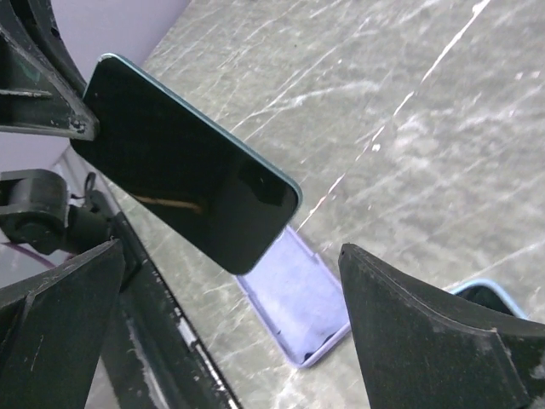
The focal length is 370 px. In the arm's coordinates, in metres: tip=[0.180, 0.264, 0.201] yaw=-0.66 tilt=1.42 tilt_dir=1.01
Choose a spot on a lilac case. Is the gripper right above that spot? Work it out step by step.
Lilac case: at (291, 285)
Spot straight below the gripper: (376, 327)
Gap right in the image: about -0.069 m
Gap up in the image: about 0.043 m
Image right, in the arm's axes = (cos(yaw), sin(yaw)) = (cos(-0.66), sin(-0.66)) = (0.790, -0.613)
Image up, in the arm's axes = (-sin(yaw), cos(yaw)) = (0.613, 0.790)
Move = gap right * image right + gap up * image up = -0.069 * (0.790, -0.613) + 0.043 * (0.613, 0.790) = (-0.028, 0.076) m
Goal = tip + move = (0.180, 0.264) + (-0.028, 0.076) = (0.152, 0.340) m
Distance to move = sqrt((-0.028)^2 + 0.076^2) = 0.081 m
Lined up (within 0.02 m)? 0.081 >= 0.02, so no
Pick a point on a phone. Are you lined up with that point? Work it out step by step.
Phone: at (183, 166)
Spot straight below the gripper: (376, 327)
Gap right in the image: about -0.046 m
Gap up in the image: about 0.067 m
Image right, in the arm's axes = (cos(yaw), sin(yaw)) = (cos(-0.66), sin(-0.66)) = (0.790, -0.613)
Image up, in the arm's axes = (-sin(yaw), cos(yaw)) = (0.613, 0.790)
Move = gap right * image right + gap up * image up = -0.046 * (0.790, -0.613) + 0.067 * (0.613, 0.790) = (0.005, 0.081) m
Goal = tip + move = (0.180, 0.264) + (0.005, 0.081) = (0.185, 0.345) m
Distance to move = sqrt(0.005^2 + 0.081^2) = 0.081 m
Lined up (within 0.02 m)? 0.081 >= 0.02, so no
